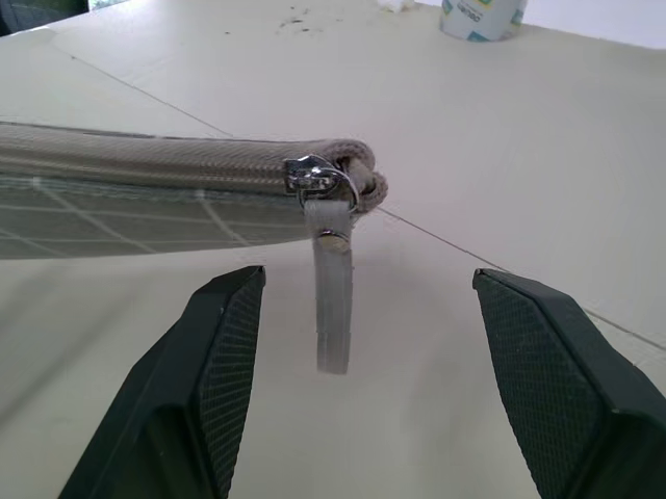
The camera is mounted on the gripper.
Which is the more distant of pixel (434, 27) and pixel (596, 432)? Pixel (434, 27)
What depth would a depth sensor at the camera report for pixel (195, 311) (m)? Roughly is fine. 0.07 m
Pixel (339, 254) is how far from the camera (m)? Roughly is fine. 0.09 m
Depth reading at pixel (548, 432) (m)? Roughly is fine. 0.07 m
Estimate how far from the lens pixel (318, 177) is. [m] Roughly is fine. 0.08 m
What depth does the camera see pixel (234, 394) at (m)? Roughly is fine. 0.07 m
